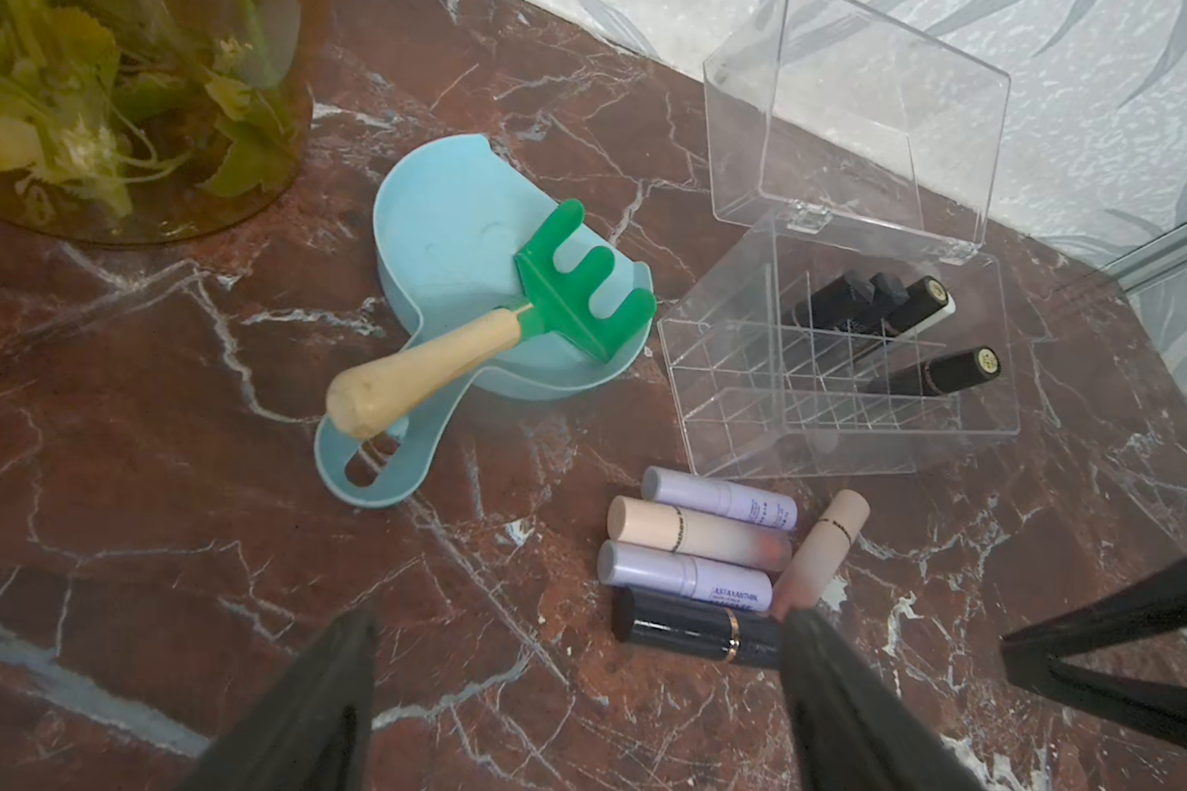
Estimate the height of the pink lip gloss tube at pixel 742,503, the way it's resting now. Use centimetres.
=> 1.7 cm
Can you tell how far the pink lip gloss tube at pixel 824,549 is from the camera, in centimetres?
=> 28.9 cm
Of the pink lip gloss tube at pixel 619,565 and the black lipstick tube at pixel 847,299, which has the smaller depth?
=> the pink lip gloss tube
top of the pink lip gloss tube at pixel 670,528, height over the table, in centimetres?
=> 1.8 cm
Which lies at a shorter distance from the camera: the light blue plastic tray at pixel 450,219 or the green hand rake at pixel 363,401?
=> the green hand rake
